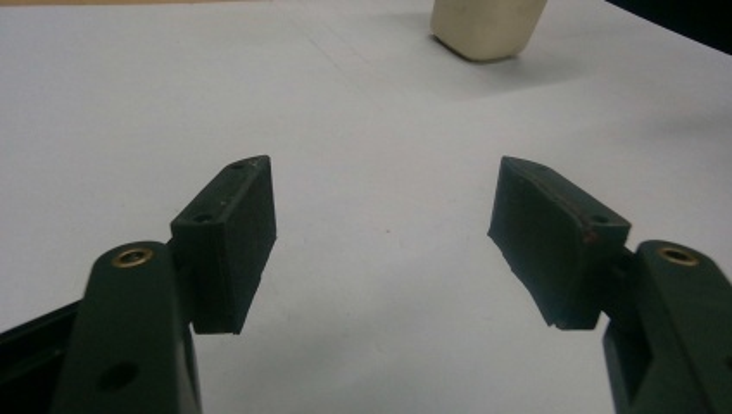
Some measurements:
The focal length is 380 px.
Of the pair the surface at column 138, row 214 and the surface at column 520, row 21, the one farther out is the surface at column 520, row 21.
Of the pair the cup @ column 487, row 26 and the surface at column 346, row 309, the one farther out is the cup @ column 487, row 26.
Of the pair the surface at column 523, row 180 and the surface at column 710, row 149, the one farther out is the surface at column 710, row 149.
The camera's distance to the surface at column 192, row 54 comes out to 11.6 inches.
